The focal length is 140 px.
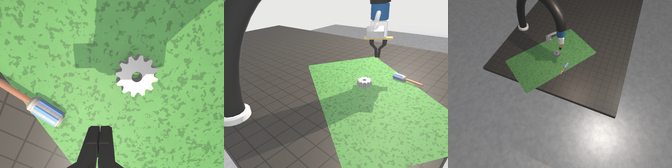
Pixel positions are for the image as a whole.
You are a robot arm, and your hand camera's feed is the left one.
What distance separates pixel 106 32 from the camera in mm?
177

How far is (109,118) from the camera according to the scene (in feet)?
0.710

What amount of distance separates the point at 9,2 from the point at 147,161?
31.2 centimetres

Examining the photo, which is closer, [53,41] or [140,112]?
[53,41]

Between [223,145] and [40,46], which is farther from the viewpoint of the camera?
[223,145]

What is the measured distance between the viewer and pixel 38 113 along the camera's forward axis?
188 mm

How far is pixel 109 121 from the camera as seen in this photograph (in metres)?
0.218

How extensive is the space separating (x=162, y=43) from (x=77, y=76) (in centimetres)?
12.4

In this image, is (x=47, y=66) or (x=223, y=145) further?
(x=223, y=145)

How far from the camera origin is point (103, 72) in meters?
0.193

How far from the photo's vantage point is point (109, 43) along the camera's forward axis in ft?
0.593

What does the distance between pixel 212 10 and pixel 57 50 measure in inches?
7.99

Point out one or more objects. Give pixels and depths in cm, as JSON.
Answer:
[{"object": "gear", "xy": [140, 80], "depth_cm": 17.8}, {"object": "screwdriver", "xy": [37, 106], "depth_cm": 18.6}]

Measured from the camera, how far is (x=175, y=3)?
167mm

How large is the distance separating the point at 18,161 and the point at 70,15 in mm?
259

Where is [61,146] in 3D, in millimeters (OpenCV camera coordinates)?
(-86, 105, 233)

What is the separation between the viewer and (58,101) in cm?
20.7

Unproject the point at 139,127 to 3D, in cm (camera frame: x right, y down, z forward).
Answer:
(4.5, 7.0, 22.2)
